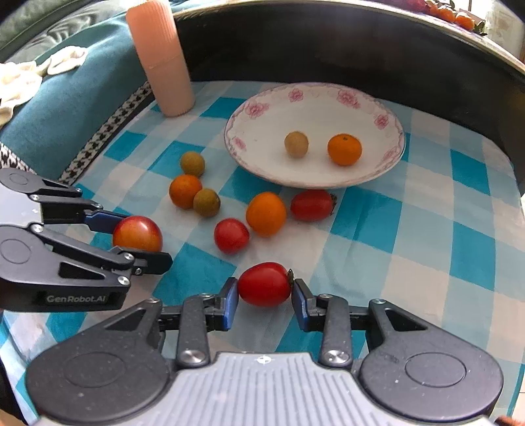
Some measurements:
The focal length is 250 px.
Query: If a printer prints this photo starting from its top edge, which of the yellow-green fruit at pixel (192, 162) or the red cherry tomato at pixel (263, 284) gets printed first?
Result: the yellow-green fruit
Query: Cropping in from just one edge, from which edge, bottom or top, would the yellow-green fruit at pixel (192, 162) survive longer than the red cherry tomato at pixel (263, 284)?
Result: bottom
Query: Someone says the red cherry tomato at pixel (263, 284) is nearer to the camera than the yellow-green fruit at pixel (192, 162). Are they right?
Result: yes
